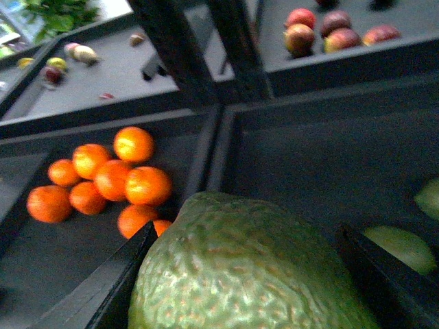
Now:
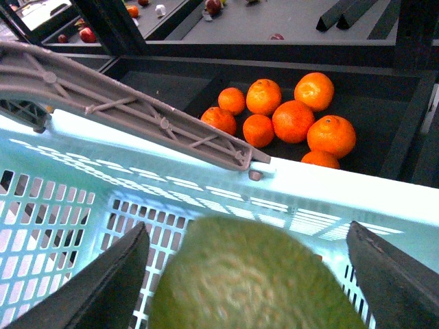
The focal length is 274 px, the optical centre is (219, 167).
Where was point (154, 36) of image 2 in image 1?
out of view
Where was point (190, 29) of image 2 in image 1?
[33, 101]
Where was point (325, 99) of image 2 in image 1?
[144, 150]
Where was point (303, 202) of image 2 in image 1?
out of view
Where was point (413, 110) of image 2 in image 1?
[203, 144]
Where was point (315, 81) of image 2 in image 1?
[128, 137]
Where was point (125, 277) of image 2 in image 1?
on the gripper
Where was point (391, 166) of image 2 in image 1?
hidden
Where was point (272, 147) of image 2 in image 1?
[107, 209]
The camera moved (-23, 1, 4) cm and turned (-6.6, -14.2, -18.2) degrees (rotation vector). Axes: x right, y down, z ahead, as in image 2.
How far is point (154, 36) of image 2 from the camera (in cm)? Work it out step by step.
In image 1: out of view, so can't triangulate
Estimated depth: about 122.6 cm
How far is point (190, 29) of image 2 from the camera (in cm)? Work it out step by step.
In image 1: (33, 101)
Lens distortion: small
Without the rotation = (33, 101) rotated by (6.6, 14.2, 18.2) degrees = (144, 35)
Parallax in x = 144 - 190 = -46 px
Pixels from centre = 144 - 219 = -75 px
Depth = (focal length * move right - pixels from centre * move ahead) / parallax = (274 * (-23) - (-75) * 4) / (-46) = (-6302 - (-300)) / (-46) = -6002 / (-46) = 130.5 cm
